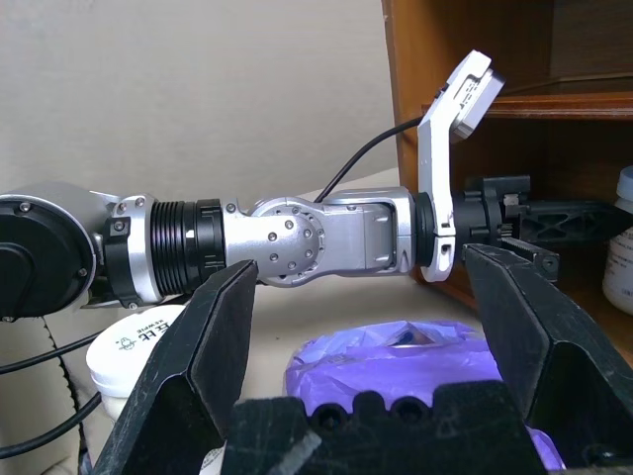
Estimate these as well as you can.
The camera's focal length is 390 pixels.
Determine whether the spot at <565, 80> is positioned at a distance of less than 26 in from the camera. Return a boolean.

True

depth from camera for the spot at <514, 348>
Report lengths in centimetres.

Somewhere near 8 cm.

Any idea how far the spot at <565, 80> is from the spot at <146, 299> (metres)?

0.40 m or so.

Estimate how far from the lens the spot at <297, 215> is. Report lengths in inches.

I'd say 9 in.

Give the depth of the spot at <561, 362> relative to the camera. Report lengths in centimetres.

I'd estimate 7 cm.

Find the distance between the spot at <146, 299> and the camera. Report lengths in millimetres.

Roughly 223 mm.

